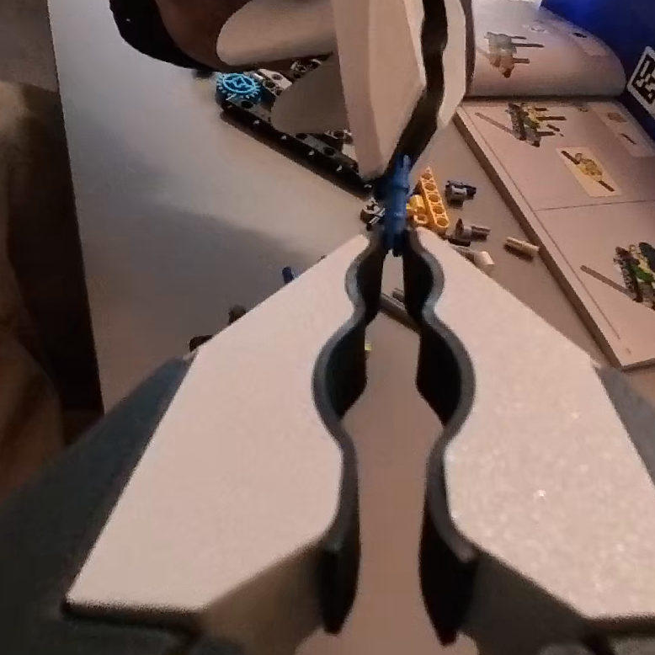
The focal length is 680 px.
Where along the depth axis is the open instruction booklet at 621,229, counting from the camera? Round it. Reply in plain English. Maybe 34 cm.
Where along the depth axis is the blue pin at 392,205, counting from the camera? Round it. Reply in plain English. Maybe 15 cm.
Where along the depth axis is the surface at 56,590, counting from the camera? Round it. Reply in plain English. Maybe 7 cm.
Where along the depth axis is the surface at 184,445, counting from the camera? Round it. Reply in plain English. Maybe 8 cm.
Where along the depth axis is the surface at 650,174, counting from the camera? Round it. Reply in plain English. Maybe 37 cm.
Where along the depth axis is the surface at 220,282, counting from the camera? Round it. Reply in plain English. Maybe 27 cm.
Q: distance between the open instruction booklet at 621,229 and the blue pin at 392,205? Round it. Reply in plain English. Roughly 23 cm.
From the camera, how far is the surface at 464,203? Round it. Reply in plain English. About 33 cm.
